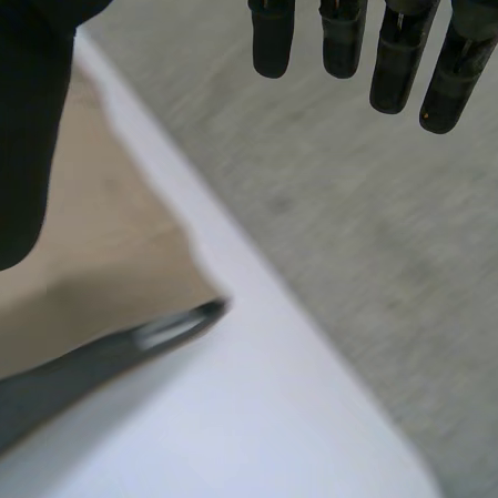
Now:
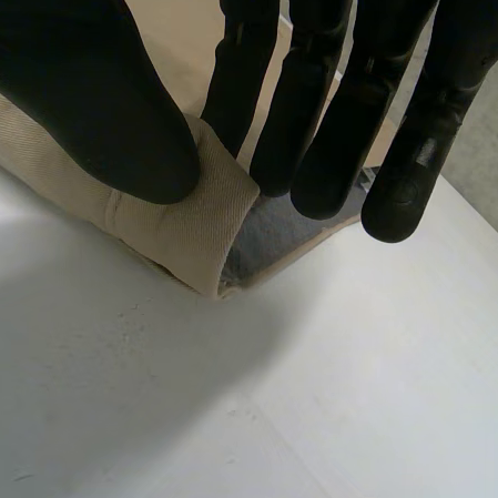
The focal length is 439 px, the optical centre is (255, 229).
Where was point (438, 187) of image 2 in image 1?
[265, 291]
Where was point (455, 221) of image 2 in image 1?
[273, 330]
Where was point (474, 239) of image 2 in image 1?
[290, 348]
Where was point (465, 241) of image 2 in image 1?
[278, 354]
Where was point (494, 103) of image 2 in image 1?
[322, 213]
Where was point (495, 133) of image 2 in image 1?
[322, 240]
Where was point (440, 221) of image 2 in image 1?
[255, 334]
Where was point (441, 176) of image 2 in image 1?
[273, 276]
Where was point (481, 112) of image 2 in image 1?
[311, 219]
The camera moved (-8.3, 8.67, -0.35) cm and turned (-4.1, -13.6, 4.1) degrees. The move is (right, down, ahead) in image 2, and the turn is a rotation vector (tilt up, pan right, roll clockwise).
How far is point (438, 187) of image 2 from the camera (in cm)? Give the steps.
Same point in image 1: (265, 291)
Lens distortion: small
Corrected for the turn = (265, 291) rotated by (4.1, 13.6, -4.1) degrees = (375, 256)
Disparity in y = 256 - 187 = 69 px
Pixels from centre = 256 - 229 = 27 px
Depth = (focal length * move down - pixels from centre * move ahead) / disparity = (439 * 8.67 - 27 * (-0.35)) / 69 = (3806.13 - (-9.45)) / 69 = 3815.58 / 69 = 55.3 cm
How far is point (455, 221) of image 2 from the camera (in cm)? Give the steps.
Same point in image 1: (273, 330)
Lens distortion: small
Corrected for the turn = (273, 330) rotated by (4.1, 13.6, -4.1) degrees = (386, 295)
Disparity in y = 295 - 221 = 74 px
Pixels from centre = 295 - 229 = 66 px
Depth = (focal length * move down - pixels from centre * move ahead) / disparity = (439 * 8.67 - 66 * (-0.35)) / 74 = (3806.13 - (-23.1)) / 74 = 3829.23 / 74 = 51.7 cm
